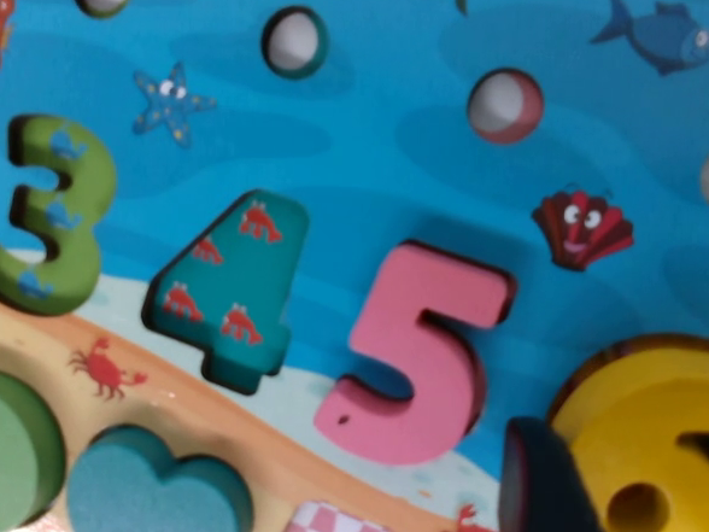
[request] What's the camera's distance to pixel 619,93? Roughly is fine. Use a full sentence.
[reply] Pixel 619,93 has a depth from the camera of 5 in.
[request] What's the camera's distance to pixel 466,23? Roughly is fine. Use a full sentence.
[reply] Pixel 466,23 has a depth from the camera of 5 in.
[request] What's the camera's distance to pixel 431,255? Roughly is fine. Use a full sentence.
[reply] Pixel 431,255 has a depth from the camera of 5 in.
[request] What's the camera's distance to pixel 128,450? Roughly is fine. Use a full sentence.
[reply] Pixel 128,450 has a depth from the camera of 6 in.
